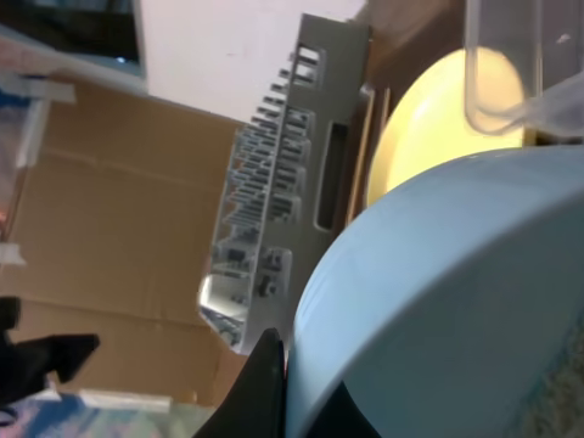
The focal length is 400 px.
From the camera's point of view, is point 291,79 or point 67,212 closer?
point 291,79

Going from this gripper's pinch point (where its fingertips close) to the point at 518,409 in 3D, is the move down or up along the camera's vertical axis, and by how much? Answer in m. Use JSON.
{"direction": "down", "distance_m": 0.020}

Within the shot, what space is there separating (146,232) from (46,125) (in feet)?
1.239

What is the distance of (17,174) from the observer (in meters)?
0.985

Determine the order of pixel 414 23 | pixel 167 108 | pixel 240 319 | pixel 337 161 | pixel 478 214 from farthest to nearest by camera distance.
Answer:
pixel 167 108, pixel 240 319, pixel 337 161, pixel 414 23, pixel 478 214

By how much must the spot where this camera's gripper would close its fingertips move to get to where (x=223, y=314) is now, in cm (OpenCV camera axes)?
(-11.9, 13.3, 59.6)

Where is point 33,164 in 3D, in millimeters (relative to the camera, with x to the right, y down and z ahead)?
(-666, -139, 997)

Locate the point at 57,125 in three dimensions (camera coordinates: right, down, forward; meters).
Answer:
(-0.618, -0.245, 1.022)

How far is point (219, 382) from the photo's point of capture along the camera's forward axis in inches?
40.31

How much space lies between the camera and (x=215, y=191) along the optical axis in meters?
1.138

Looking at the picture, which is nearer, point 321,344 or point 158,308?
point 321,344

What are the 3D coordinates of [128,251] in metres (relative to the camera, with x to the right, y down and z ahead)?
(-0.440, 0.087, 1.052)

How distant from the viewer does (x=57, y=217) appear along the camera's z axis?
3.295ft

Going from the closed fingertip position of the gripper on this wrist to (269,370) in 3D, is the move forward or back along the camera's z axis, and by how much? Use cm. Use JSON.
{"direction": "back", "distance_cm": 1.9}

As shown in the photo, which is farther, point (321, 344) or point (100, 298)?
point (100, 298)

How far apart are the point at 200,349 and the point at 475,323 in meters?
1.086

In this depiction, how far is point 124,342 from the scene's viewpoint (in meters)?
1.033

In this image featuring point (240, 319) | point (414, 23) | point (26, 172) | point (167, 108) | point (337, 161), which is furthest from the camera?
point (167, 108)

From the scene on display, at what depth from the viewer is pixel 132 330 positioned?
1.040 meters

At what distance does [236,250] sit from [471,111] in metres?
0.812

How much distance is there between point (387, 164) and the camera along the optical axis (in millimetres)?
400

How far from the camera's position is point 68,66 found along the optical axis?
40.95 inches

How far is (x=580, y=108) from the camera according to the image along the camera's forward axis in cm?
14.3

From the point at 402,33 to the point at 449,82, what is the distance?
156 mm

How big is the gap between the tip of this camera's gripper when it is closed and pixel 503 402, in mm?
66

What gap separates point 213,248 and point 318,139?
0.506m

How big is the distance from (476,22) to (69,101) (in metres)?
1.121
